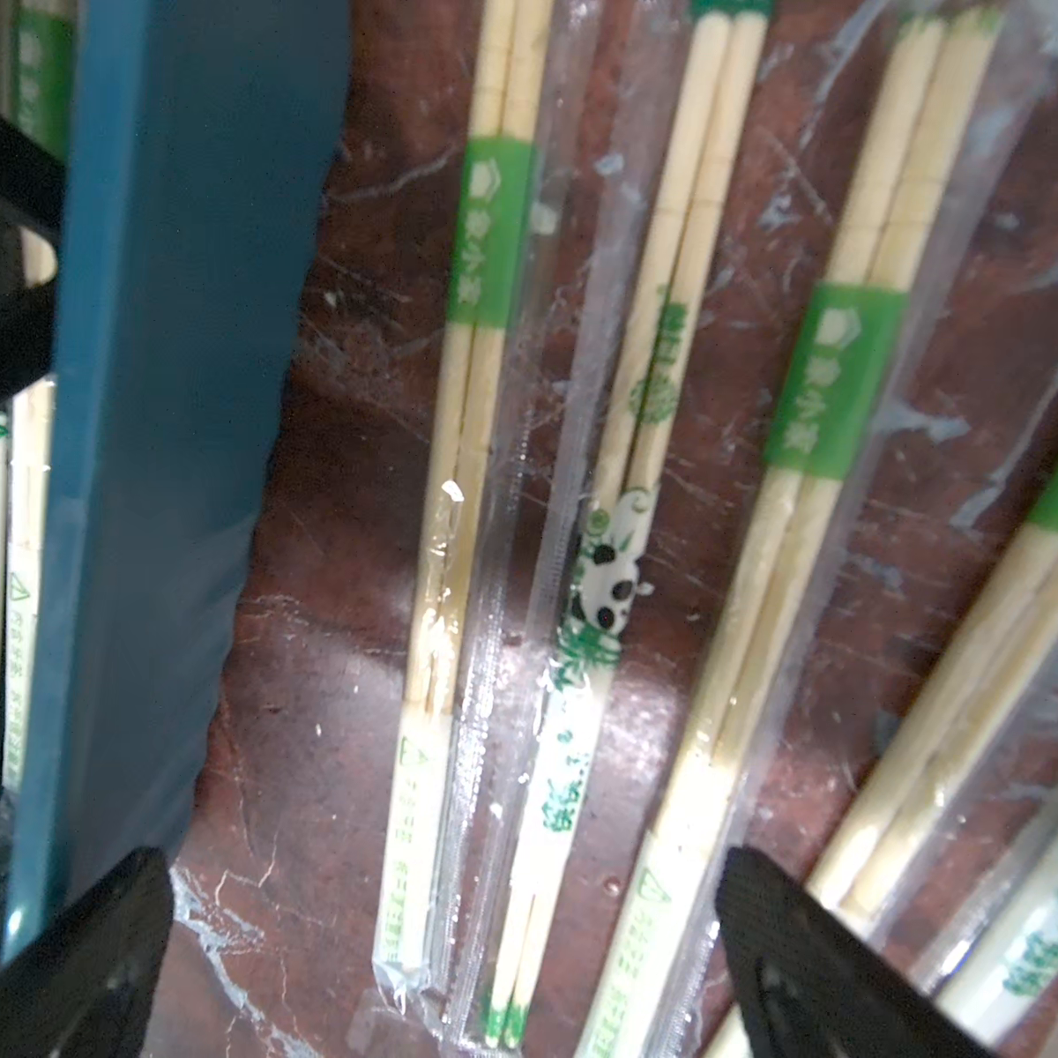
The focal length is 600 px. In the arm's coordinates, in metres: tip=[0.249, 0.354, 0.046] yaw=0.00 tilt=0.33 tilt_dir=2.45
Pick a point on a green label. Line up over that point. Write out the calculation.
Green label: pixel (844, 350)
Spot straight below the gripper: (486, 741)
Offset right in the picture ≈ 0.053 m
Offset up in the picture ≈ 0.076 m
Picture right, in the arm's axes = (cos(yaw), sin(yaw)) = (cos(0.00), sin(0.00)) = (1.000, 0.000)
Picture up, in the arm's axes = (-sin(yaw), cos(yaw)) = (0.000, 1.000)
Move = offset right × picture right + offset up × picture up = 0.053 × (1.000, 0.000) + 0.076 × (0.000, 1.000) = (0.053, 0.076) m
Target = tip + move = (0.249, 0.354) + (0.053, 0.076) = (0.302, 0.430) m
Distance to move = √(0.053² + 0.076²) = 0.093 m
Lined up to begin with (within 0.02 m)? 0.093 ≥ 0.02, so no
